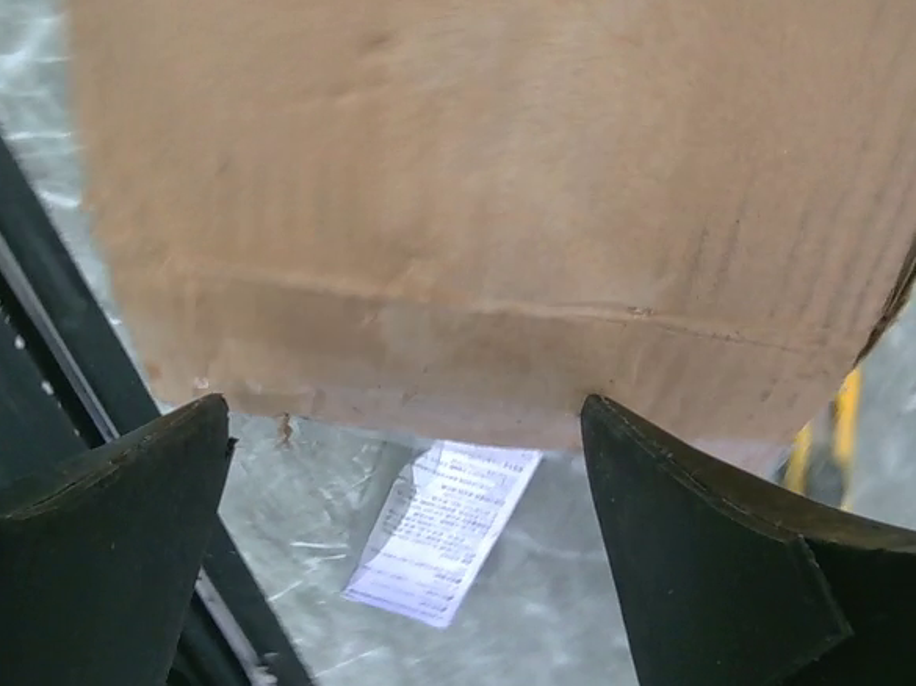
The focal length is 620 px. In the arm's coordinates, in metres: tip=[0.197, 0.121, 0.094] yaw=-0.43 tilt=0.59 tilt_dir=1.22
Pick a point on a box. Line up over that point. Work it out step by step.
Box: pixel (423, 198)
Where the gripper would land: (406, 405)
Error right in the image ≈ 0.005 m
Error up in the image ≈ 0.051 m
Image right, in the arm's axes = (cos(yaw), sin(yaw)) = (cos(-0.43), sin(-0.43)) = (0.909, -0.417)
Image up, in the arm's axes = (-sin(yaw), cos(yaw)) = (0.417, 0.909)
Move = error right * image right + error up * image up = 0.005 * (0.909, -0.417) + 0.051 * (0.417, 0.909) = (0.026, 0.044) m
Goal = tip + move = (0.197, 0.121) + (0.026, 0.044) = (0.223, 0.165) m
Length of the move = sqrt(0.026^2 + 0.044^2) = 0.051 m
Lined up to begin with (within 0.02 m)? 0.051 >= 0.02, so no
